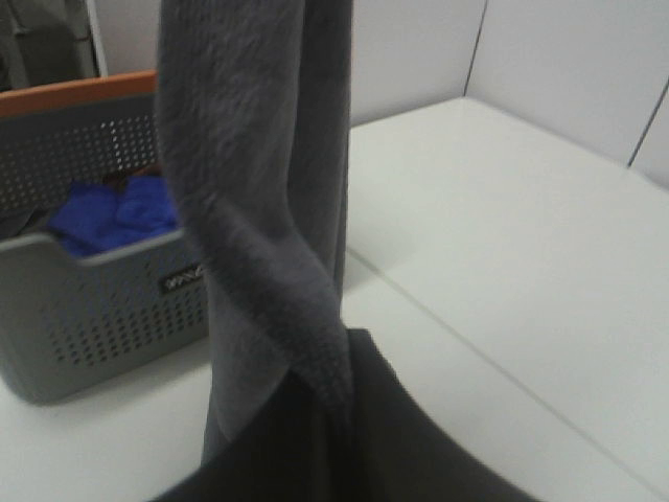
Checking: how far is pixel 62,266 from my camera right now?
36.1 cm
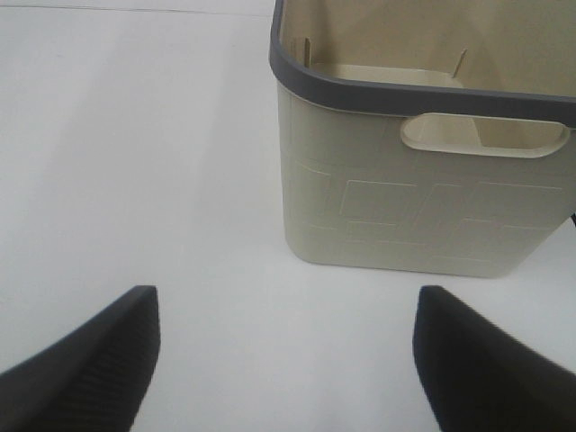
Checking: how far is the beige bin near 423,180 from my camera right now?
29.5 cm
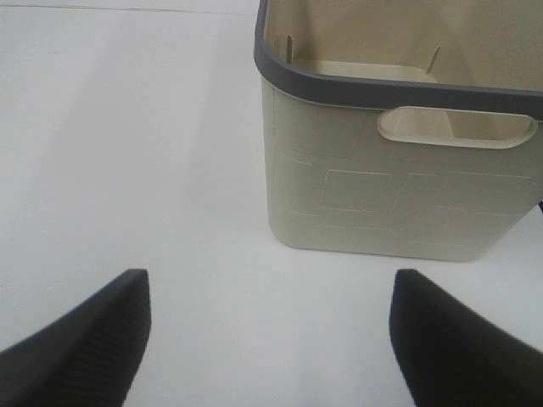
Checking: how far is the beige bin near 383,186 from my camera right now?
31.2 cm
